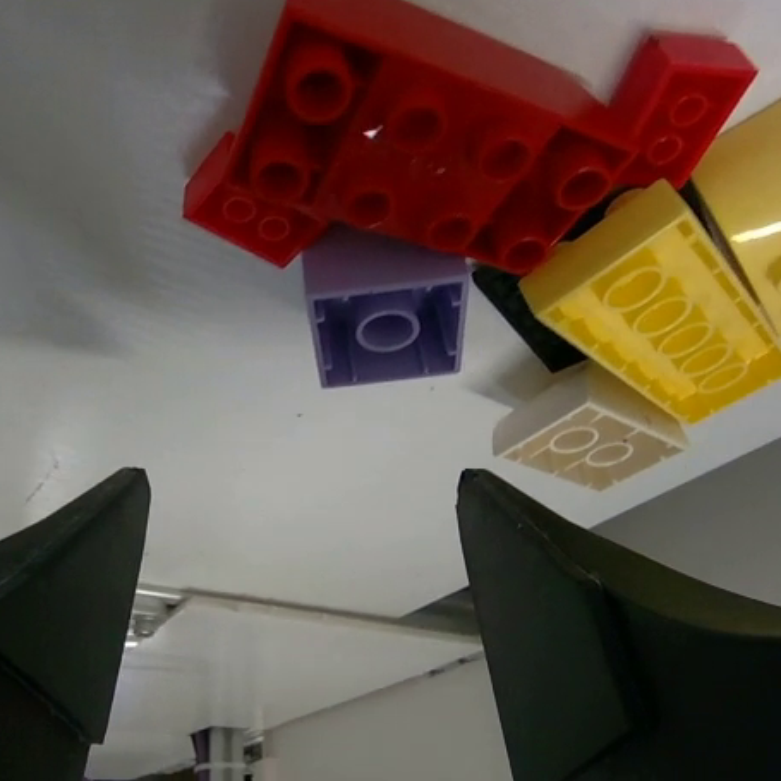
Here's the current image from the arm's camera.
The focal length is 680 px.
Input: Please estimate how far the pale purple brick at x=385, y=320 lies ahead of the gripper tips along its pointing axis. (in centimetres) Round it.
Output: 2cm
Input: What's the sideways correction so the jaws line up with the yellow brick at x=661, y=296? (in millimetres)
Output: 74mm right
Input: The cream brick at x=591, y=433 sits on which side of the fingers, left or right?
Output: Right
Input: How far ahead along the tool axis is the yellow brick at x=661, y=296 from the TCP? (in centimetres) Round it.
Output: 2cm
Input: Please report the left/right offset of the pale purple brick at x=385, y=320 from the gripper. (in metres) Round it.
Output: 0.02m right
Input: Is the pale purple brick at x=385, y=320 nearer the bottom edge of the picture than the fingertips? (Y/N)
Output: N
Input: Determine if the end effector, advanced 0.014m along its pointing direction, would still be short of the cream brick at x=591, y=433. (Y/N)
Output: Y
